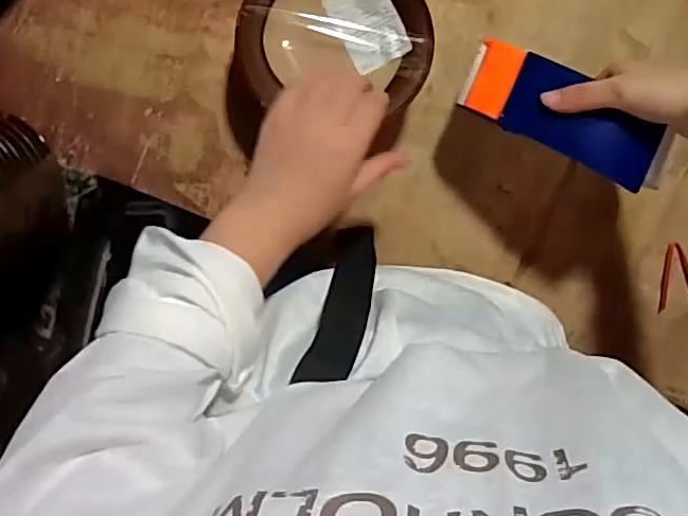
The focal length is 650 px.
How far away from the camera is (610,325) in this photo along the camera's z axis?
61.0 cm

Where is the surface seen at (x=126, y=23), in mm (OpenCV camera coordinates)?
(-186, -204, 515)

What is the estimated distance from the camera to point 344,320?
1.411 ft

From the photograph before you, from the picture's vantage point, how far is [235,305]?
0.368 m

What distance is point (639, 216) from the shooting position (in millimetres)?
590

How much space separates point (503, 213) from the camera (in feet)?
1.898

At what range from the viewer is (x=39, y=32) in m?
0.508

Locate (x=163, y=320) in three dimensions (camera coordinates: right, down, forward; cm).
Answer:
(-10.1, 3.5, 35.4)

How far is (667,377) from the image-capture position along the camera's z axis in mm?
632

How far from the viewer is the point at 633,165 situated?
420mm

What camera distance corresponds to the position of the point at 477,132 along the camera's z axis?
1.858ft
